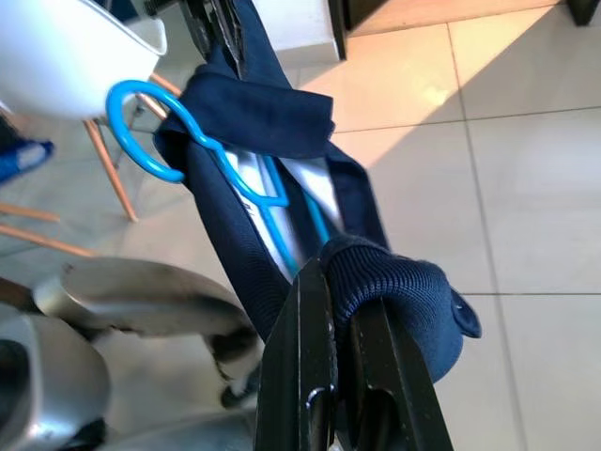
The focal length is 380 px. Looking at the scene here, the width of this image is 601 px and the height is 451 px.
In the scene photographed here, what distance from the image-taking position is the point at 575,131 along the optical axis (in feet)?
3.14

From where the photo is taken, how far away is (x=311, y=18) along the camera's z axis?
46.14 inches

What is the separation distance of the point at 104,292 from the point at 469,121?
993 mm

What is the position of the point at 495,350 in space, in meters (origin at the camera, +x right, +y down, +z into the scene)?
(0.413, 0.279, 0.808)

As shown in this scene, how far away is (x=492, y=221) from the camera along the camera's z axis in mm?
919

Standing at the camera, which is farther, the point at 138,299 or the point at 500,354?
the point at 500,354

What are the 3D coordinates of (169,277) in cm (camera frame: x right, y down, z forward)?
(-17.2, 7.5, 49.6)

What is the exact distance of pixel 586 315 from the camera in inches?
31.23

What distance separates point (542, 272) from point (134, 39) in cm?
100.7

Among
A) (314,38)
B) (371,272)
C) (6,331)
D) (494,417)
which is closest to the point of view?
(371,272)

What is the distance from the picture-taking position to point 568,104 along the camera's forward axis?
99.4cm

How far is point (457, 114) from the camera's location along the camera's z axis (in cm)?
107.1

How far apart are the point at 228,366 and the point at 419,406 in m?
0.60

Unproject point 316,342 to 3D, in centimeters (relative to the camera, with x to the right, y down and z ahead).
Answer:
(0.3, 2.2, 6.8)

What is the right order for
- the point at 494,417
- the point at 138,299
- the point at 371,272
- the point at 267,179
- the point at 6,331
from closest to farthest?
the point at 371,272 < the point at 267,179 < the point at 6,331 < the point at 138,299 < the point at 494,417

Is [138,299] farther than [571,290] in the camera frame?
No

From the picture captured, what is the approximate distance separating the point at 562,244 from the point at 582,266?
0.06 metres

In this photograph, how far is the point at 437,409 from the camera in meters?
0.06

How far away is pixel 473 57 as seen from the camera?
114.2cm

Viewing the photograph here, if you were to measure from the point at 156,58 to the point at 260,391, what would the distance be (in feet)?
3.03

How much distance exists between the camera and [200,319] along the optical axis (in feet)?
1.71

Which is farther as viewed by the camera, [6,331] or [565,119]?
[565,119]
